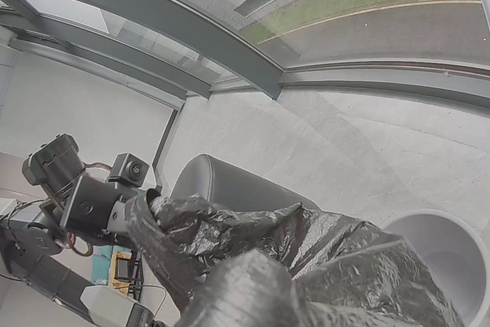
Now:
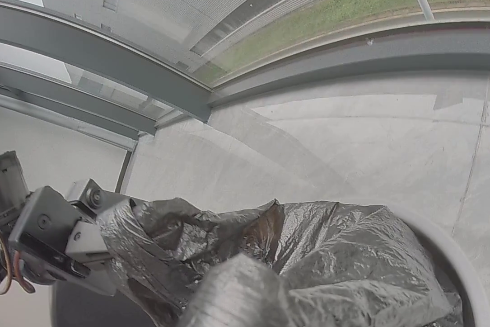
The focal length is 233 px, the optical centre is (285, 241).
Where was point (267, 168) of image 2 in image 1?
[342, 157]
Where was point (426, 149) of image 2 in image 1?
[474, 172]
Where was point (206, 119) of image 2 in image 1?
[275, 96]
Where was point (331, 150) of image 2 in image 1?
[401, 155]
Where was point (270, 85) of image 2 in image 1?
[349, 82]
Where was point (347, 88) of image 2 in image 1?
[419, 105]
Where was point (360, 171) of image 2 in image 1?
[423, 177]
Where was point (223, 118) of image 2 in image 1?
[295, 100]
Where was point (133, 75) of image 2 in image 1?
[213, 49]
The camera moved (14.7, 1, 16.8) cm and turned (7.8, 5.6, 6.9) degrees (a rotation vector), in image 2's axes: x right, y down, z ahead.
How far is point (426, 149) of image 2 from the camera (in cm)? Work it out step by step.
Same point in image 1: (474, 172)
Lens distortion: too large to triangulate
Depth by eye ≈ 36.1 cm
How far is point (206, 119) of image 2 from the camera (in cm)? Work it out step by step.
Same point in image 1: (275, 96)
Lens distortion: too large to triangulate
Depth by eye ≈ 107.6 cm
